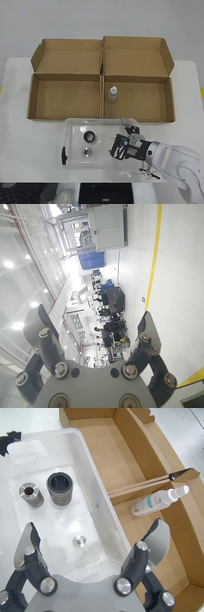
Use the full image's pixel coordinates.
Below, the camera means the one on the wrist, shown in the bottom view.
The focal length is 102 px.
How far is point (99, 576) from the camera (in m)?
0.235
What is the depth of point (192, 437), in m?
1.901
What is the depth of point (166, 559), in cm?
28.2
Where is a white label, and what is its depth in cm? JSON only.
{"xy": [27, 451], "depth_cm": 20.2}
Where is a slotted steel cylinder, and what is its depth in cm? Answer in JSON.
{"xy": [31, 495], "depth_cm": 20.2}
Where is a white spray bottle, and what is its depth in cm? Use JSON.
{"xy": [157, 503], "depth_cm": 20.6}
